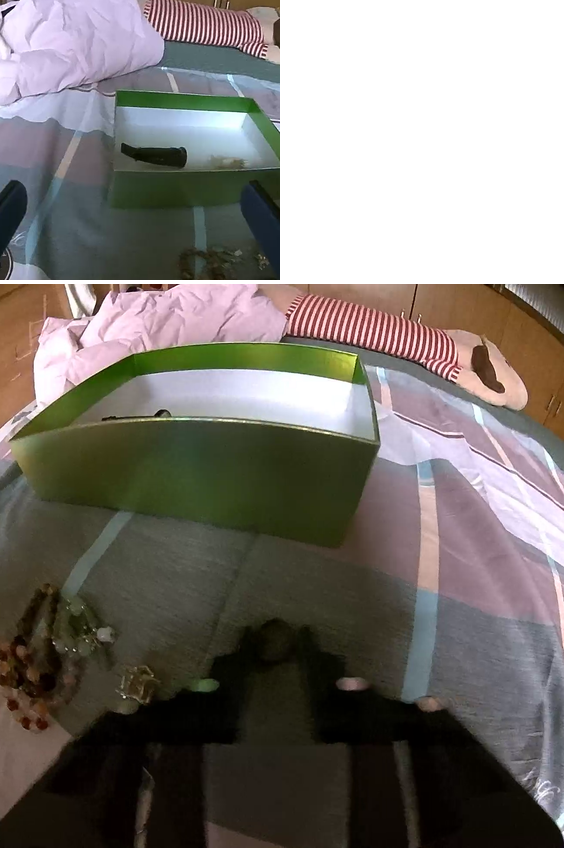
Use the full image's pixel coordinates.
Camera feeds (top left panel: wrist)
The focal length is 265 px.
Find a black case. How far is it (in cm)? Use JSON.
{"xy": [154, 155], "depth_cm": 40.6}
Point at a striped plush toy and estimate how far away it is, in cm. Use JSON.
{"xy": [218, 25], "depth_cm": 99.7}
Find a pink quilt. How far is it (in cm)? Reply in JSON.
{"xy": [55, 45], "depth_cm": 57.4}
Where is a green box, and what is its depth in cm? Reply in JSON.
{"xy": [200, 184], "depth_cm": 31.9}
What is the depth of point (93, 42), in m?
0.608
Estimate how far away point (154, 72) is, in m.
0.721
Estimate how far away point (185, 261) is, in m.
0.271
